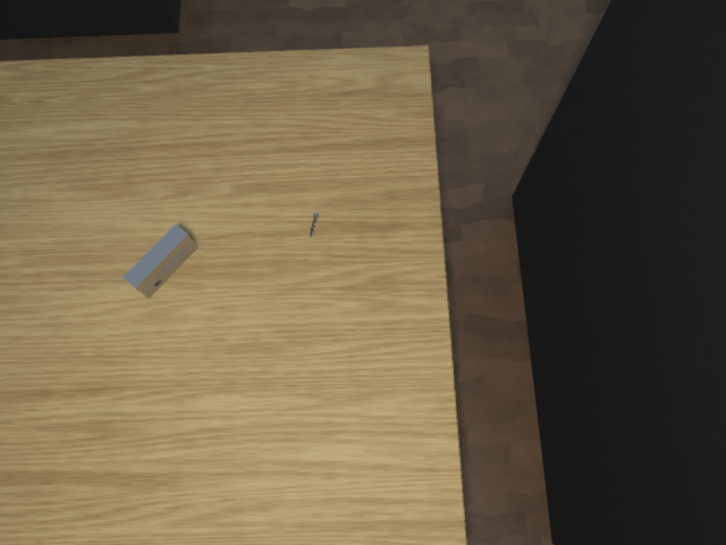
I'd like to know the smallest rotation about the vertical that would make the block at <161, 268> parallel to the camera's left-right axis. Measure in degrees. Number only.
50

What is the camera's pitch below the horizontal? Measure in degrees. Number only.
72

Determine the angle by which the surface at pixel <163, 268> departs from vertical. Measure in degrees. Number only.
0

